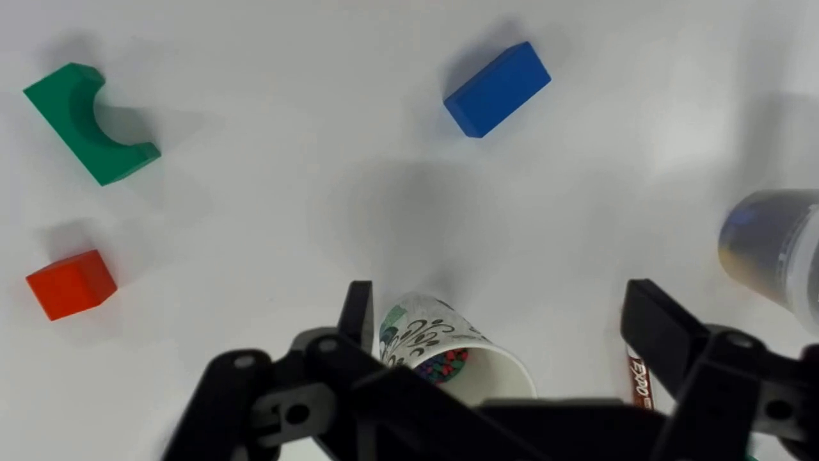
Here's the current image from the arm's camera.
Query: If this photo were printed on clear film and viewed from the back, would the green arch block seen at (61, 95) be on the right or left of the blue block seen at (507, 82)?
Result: right
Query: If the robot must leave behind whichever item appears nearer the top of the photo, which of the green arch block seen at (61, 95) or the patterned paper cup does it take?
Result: the patterned paper cup
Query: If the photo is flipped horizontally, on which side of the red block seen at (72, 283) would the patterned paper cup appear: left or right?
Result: left
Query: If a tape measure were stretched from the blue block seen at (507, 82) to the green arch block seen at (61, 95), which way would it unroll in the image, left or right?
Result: left
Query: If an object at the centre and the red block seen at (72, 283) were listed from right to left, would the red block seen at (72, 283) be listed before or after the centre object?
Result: after
